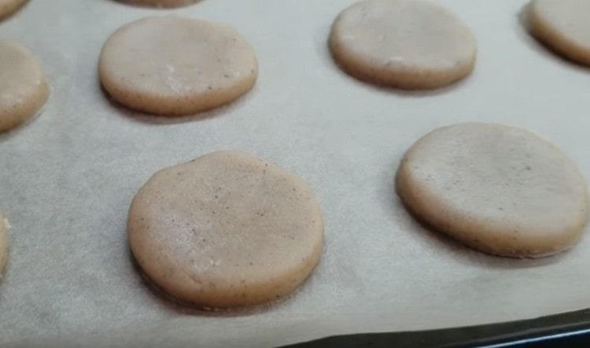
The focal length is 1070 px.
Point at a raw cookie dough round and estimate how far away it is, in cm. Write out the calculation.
Position in the image: (225, 230)
Opposite edges: (129, 227), (322, 235)
Size in the image = sqrt((322 - 129)**2 + (235 - 227)**2) = 193 px
Physical size ~ 6.0 cm
Distance = focal length * physical size / size in the image = 1070 * 6.0 / 193 = 33.3 cm
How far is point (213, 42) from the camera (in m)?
0.41
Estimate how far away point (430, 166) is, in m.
0.36
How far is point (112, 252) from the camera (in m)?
0.34
